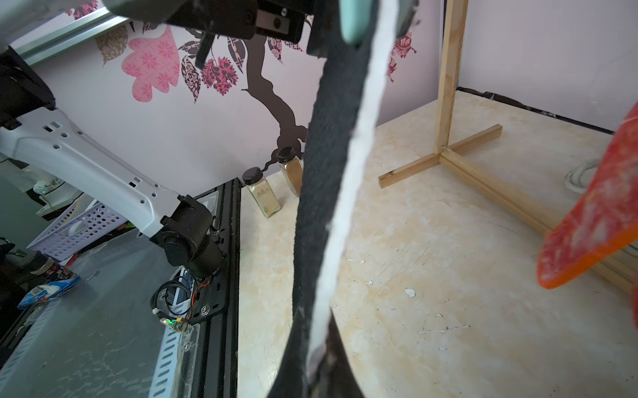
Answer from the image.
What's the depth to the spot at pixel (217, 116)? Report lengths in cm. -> Approximately 61.2cm.
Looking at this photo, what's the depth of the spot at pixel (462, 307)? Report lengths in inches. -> It's about 11.0in away.
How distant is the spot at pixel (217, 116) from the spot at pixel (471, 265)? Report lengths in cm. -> Somewhere around 63.4cm.
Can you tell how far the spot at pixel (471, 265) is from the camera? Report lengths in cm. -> I'd estimate 30.8cm.
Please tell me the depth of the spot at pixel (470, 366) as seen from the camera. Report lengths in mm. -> About 239mm from the camera.
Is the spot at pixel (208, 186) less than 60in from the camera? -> yes
